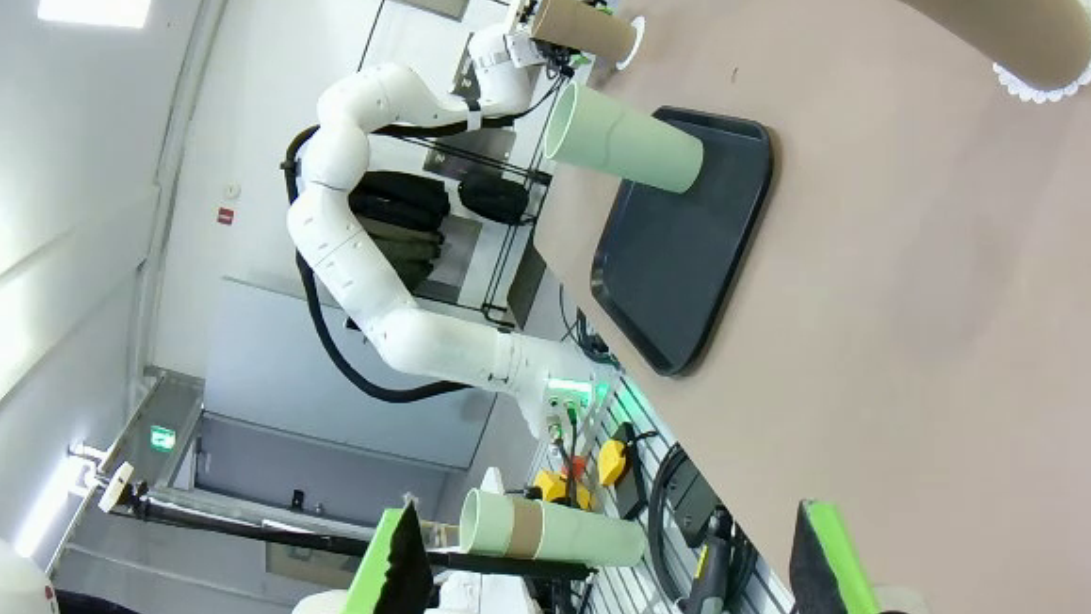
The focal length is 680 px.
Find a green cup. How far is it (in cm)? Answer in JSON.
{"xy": [594, 132], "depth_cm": 66.5}
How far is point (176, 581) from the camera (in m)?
2.842
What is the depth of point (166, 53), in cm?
323.4
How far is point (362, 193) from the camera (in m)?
3.952
